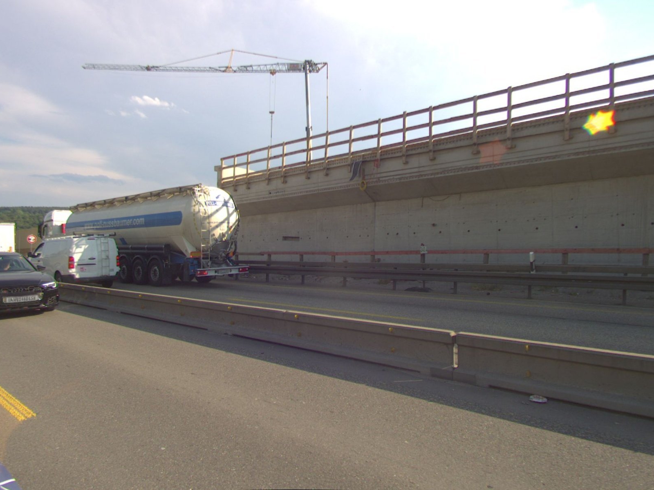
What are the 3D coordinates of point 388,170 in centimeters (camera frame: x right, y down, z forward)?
(247, -295, 1688)

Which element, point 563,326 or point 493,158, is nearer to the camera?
point 563,326

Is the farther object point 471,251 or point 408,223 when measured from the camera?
point 408,223

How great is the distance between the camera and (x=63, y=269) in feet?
44.1

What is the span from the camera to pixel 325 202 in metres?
19.7

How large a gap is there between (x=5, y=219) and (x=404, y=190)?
35.0m

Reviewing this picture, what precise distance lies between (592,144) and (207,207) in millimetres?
12285

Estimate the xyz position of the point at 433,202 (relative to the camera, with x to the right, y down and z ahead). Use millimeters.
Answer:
(4309, -1690, 16906)

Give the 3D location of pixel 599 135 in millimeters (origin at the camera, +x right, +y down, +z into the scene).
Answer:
(8016, -3148, 12687)

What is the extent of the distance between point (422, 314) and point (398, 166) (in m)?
8.90

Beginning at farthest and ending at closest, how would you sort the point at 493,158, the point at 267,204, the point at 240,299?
the point at 267,204 → the point at 493,158 → the point at 240,299

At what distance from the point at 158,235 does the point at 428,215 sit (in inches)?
426

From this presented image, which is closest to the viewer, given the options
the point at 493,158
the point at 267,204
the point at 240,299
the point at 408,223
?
the point at 240,299

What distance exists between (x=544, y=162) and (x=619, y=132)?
196 centimetres

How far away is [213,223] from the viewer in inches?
549

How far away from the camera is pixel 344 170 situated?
18218 millimetres

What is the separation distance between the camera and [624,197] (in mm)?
13259

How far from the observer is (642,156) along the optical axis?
12363 millimetres

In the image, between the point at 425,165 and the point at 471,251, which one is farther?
the point at 425,165

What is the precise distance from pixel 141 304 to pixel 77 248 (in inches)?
250

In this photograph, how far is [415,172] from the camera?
16171mm

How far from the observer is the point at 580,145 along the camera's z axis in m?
13.0

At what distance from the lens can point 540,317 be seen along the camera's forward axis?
849 centimetres
